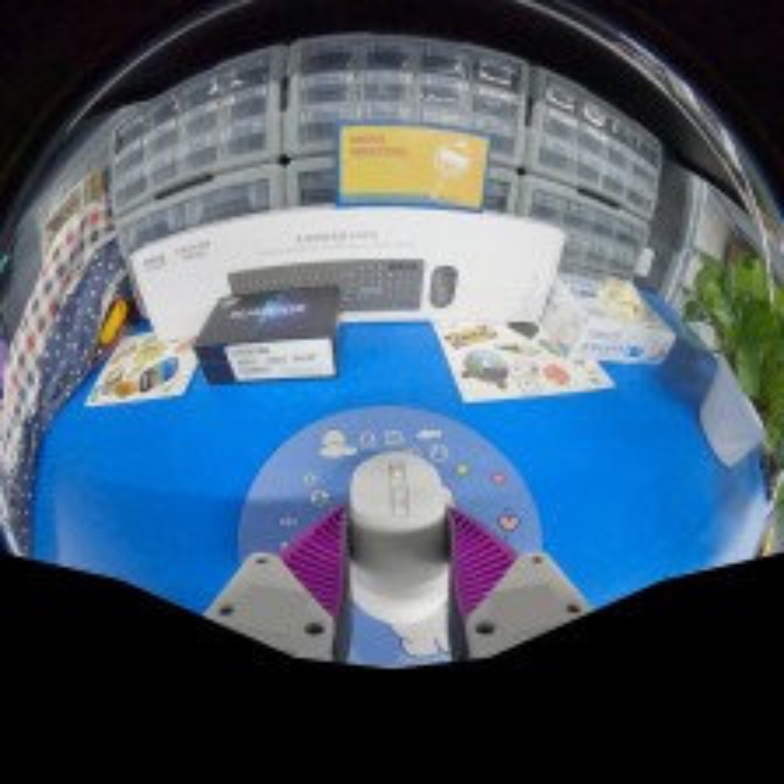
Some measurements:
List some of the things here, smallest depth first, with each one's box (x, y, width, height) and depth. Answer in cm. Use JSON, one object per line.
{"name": "yellow box", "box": [336, 122, 154, 88], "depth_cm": 22.8}
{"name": "black box", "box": [192, 287, 148, 98], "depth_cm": 25.7}
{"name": "grey plastic drawer cabinet", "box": [119, 164, 165, 95], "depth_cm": 27.3}
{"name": "grey plastic drawer cabinet", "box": [287, 158, 231, 56], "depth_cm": 27.7}
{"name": "sticker sheet", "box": [88, 332, 108, 74], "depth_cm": 30.0}
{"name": "white tissue box", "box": [542, 273, 134, 91], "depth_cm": 30.6}
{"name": "white keyboard box", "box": [130, 206, 434, 134], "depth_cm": 31.6}
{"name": "sticker sheet", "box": [434, 322, 178, 80], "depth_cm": 32.0}
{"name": "grey plastic drawer cabinet", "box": [518, 175, 130, 105], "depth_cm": 35.1}

